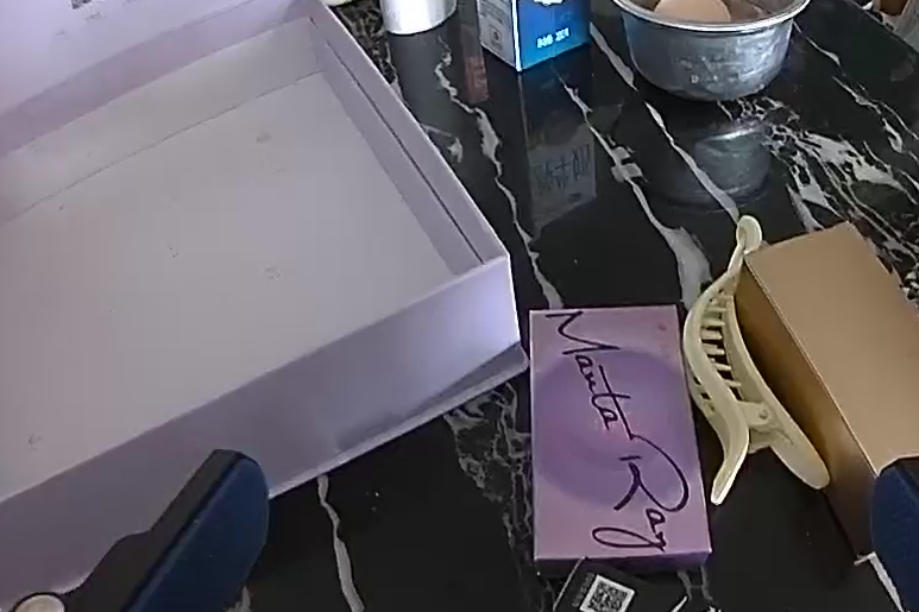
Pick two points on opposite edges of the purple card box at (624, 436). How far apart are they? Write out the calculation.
Physical span ≈ 4.9 cm
Edges: (533, 438), (694, 435)
Span in the image = sqrt((694 - 533)^2 + (438 - 435)^2) = 161 px
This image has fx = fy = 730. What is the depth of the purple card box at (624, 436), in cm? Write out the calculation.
Distance = focal length * physical span / span in the image = 730 * 4.9 / 161 = 22.2 cm
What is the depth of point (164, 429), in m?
0.175
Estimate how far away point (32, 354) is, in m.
0.254
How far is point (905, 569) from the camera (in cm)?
9.2
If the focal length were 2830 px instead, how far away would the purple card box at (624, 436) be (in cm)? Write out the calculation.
Distance = focal length * physical span / span in the image = 2830 * 4.9 / 161 = 86.1 cm
